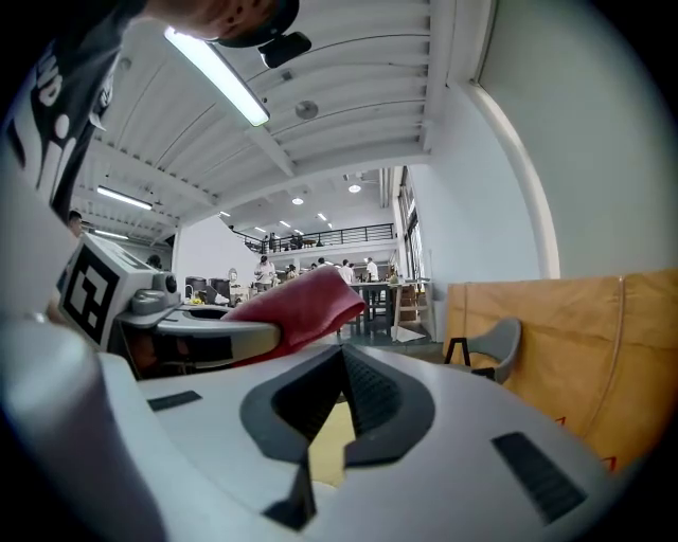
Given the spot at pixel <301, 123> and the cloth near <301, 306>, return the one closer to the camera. The cloth near <301, 306> is closest.
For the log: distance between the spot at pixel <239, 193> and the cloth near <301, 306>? It's about 3.28 meters.
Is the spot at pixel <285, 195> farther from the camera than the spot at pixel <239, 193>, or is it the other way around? The spot at pixel <285, 195> lies farther out.
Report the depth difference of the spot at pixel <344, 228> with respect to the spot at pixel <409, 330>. The gap is 2.20 meters.
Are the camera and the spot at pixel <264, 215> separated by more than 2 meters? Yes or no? yes
